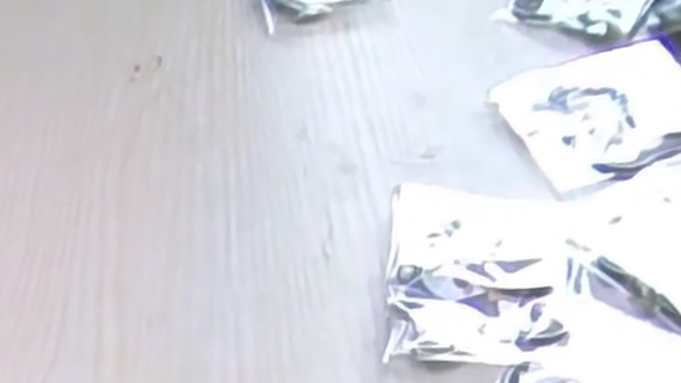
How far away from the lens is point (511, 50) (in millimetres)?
385

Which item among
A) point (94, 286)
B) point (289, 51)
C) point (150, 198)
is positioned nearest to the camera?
point (94, 286)

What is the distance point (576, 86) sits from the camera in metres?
0.358

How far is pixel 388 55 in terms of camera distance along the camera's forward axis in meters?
0.383

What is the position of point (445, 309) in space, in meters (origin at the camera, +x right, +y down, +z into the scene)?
(0.030, 0.034, 0.282)

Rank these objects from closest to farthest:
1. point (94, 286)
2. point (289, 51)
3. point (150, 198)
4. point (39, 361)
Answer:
point (39, 361), point (94, 286), point (150, 198), point (289, 51)

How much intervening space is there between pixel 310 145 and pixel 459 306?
95mm

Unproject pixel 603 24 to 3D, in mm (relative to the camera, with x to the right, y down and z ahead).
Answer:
(103, -65, 383)

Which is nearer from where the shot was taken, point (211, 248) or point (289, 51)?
point (211, 248)

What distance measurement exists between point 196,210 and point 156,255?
0.079 ft

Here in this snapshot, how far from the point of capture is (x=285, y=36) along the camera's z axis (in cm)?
40.7

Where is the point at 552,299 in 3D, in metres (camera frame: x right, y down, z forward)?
(0.061, 0.031, 0.285)

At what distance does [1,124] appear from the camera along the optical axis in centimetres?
35.8

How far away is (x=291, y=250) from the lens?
30.9cm

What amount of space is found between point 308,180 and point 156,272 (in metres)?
0.061

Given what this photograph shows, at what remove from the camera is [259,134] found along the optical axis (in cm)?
36.3

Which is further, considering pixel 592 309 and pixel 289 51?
pixel 289 51

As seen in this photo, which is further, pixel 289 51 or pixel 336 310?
pixel 289 51

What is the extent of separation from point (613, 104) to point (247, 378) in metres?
0.169

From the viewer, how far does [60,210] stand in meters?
0.334

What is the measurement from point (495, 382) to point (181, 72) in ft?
0.652

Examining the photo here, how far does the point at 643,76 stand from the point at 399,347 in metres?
0.155

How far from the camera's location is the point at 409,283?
0.291 metres
